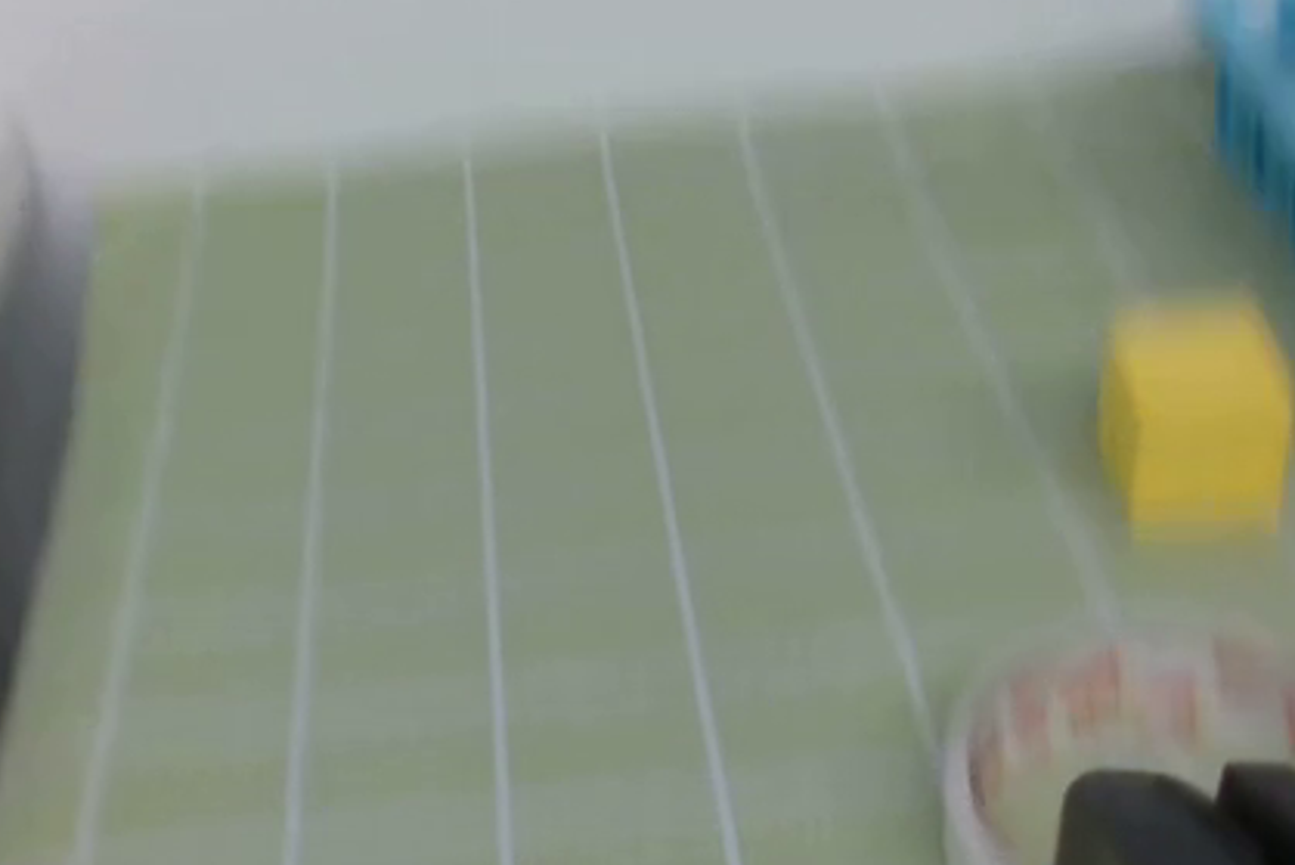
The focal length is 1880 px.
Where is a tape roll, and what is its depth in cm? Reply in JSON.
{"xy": [1166, 739], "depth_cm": 42.5}
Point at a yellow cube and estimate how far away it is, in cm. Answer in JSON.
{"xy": [1191, 410], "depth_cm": 46.5}
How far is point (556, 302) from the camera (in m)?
0.617
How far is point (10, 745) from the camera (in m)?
0.480
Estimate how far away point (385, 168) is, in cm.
70.9
